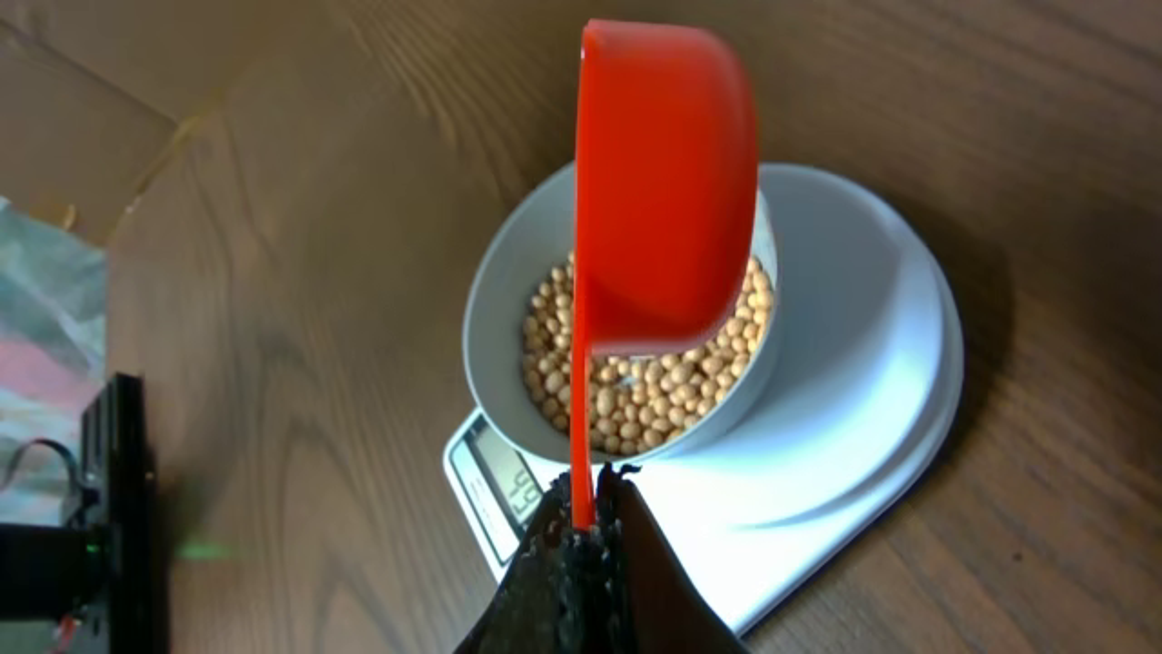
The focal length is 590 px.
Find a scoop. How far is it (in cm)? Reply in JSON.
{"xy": [667, 151], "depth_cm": 8.9}
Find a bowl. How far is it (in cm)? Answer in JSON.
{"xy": [531, 246], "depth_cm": 24.3}
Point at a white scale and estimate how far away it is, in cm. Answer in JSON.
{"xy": [765, 500], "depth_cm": 19.2}
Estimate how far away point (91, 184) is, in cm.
77.9
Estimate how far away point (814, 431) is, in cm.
19.0
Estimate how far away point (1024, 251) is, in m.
0.21
